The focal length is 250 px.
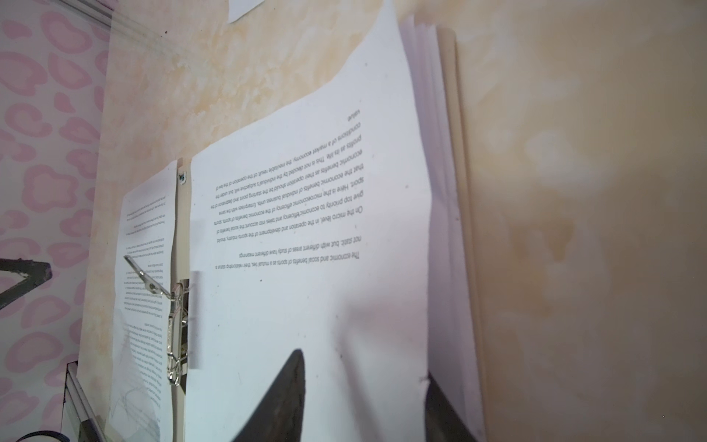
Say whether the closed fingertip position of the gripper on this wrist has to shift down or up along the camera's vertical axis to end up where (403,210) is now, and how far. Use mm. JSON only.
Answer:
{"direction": "up", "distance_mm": 55}

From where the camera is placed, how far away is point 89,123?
1.834ft

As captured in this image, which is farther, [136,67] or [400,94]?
[136,67]

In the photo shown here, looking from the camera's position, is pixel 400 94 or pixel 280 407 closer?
pixel 280 407

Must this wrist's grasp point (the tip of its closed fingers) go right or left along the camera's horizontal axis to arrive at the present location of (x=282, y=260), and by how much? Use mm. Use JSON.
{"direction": "left", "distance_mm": 40}

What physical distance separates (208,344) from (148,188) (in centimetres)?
22.5

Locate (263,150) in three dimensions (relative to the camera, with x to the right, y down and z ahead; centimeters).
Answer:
(-6.1, -4.7, 17.3)

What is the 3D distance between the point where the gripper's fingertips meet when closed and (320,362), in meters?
0.041

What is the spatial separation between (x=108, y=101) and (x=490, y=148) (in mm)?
692

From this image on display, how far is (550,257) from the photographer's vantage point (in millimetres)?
83

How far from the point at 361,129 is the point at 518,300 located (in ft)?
0.309

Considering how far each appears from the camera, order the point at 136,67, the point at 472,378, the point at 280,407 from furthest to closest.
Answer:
the point at 136,67, the point at 472,378, the point at 280,407

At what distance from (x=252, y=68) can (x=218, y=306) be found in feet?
0.572

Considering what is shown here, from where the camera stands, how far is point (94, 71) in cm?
56.5

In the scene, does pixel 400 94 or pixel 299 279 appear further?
pixel 299 279

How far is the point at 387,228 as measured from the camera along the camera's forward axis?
4.36 inches

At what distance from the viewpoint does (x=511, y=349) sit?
0.286ft

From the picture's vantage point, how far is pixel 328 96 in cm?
14.1

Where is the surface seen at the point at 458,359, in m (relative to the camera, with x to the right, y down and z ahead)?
(0.042, 0.049, 0.095)

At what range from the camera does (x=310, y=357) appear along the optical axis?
131 mm

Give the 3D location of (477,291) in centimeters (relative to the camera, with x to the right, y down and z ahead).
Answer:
(4.8, 2.5, 9.4)

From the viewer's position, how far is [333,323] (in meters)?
0.124

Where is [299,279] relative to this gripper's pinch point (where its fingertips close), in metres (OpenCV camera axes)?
(-0.028, -0.021, 0.043)

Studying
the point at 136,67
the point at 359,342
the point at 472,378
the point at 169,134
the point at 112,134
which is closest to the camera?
the point at 472,378

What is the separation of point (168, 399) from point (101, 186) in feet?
1.454

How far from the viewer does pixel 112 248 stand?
40.2cm

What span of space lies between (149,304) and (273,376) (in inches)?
9.26
